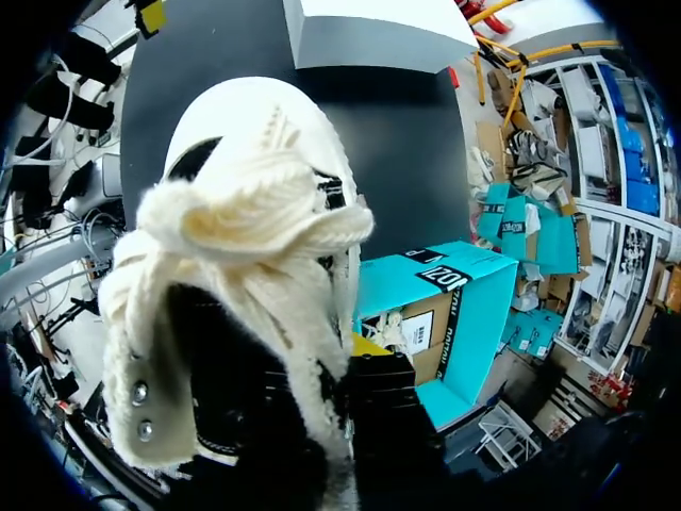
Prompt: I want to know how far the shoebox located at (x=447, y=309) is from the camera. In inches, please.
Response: Roughly 18.6 inches

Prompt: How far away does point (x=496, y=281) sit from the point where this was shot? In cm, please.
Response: Roughly 34.2 centimeters

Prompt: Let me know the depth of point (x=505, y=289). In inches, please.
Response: Roughly 12.7 inches

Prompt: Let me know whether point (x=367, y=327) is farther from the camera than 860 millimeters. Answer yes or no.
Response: No

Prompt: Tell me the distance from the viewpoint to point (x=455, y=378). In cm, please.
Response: Roughly 46.1 centimeters

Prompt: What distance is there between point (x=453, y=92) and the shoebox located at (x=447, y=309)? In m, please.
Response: Roughly 0.495 meters

